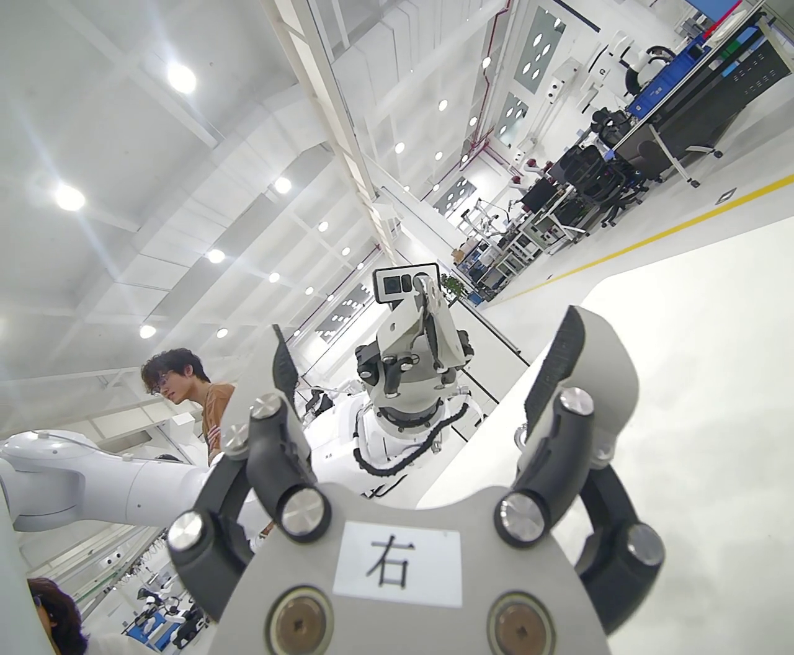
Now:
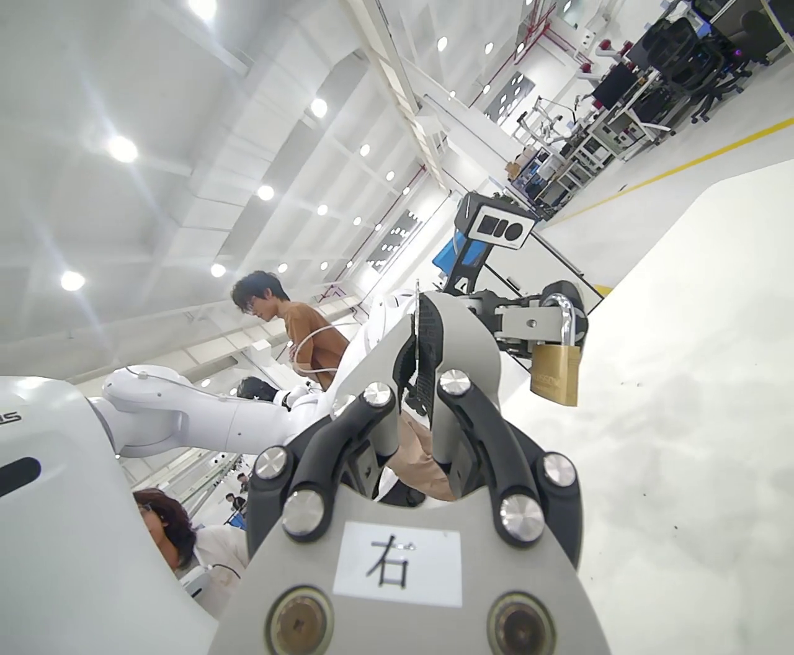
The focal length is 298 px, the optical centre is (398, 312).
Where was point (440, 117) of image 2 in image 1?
[395, 206]
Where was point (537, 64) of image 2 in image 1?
[478, 172]
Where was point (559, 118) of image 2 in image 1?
[496, 216]
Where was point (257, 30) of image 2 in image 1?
[231, 112]
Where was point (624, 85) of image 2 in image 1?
[546, 195]
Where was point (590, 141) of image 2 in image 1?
[522, 237]
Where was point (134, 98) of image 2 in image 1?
[96, 151]
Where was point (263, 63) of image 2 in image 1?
[233, 141]
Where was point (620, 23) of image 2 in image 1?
[544, 145]
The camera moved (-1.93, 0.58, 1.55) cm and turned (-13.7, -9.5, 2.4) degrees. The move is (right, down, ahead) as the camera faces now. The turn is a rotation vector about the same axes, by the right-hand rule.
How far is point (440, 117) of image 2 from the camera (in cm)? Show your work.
Match in image 1: (395, 206)
Lens distortion: small
Corrected for the turn = (395, 206) rotated by (13.7, 9.5, -2.4) degrees = (441, 114)
Parallax in y = 114 − 117 = -3 px, too small to triangulate
Depth by eye ≈ 477.3 cm
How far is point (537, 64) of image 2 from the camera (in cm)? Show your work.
Match in image 1: (478, 172)
Lens distortion: too large to triangulate
Depth by eye ≈ 543.4 cm
